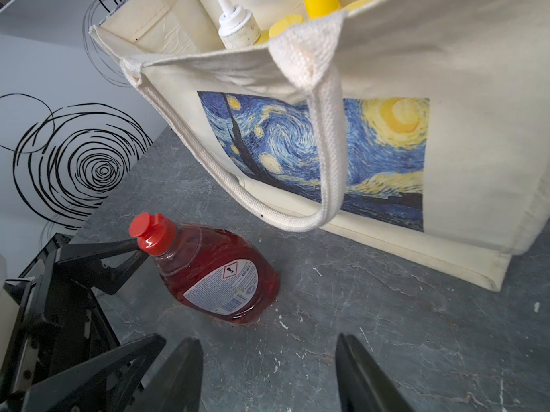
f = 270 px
Is the gripper lined up with the red cap to within 2 inches? no
how much do i slide the jaws over and up or down so they're lined up on the bag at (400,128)
(in inches) I'd say 3.4 inches to the right and 1.8 inches up.
Report the distance the red cap lies ahead of the fingertips along the gripper's heading. (in inches) 4.5 inches more.
How much more forward travel do the fingers need to be level with the bag in inches? 4.6 inches in the pointing direction.
